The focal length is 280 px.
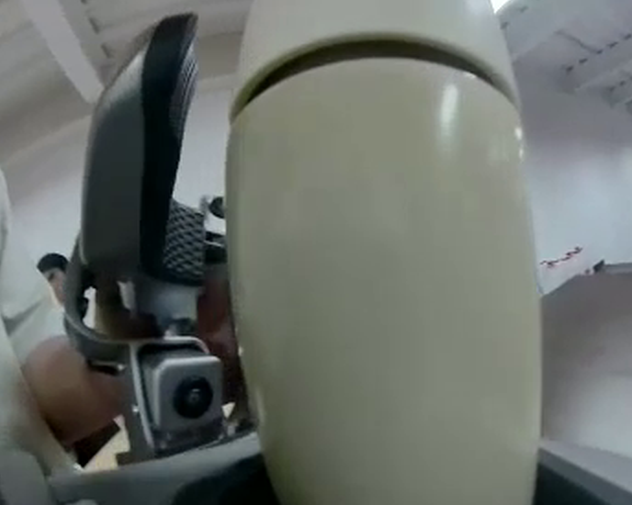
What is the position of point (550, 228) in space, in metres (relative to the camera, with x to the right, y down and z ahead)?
(2.317, -0.347, 2.181)

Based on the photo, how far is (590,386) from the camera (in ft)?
0.862

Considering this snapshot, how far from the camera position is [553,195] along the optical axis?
2256 millimetres

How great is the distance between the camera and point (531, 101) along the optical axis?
7.895ft

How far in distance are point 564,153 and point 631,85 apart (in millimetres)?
2818

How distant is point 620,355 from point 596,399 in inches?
5.88

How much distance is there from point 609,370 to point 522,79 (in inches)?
141.25

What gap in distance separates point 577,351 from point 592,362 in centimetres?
6.0

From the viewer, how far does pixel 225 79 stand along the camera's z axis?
1.866 meters

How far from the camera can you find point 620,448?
0.460 ft

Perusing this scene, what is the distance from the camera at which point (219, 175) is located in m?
1.848

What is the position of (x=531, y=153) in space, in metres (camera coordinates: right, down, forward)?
(2.126, -1.154, 2.290)

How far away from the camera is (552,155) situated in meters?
2.343

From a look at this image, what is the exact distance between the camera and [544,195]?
223.6 cm
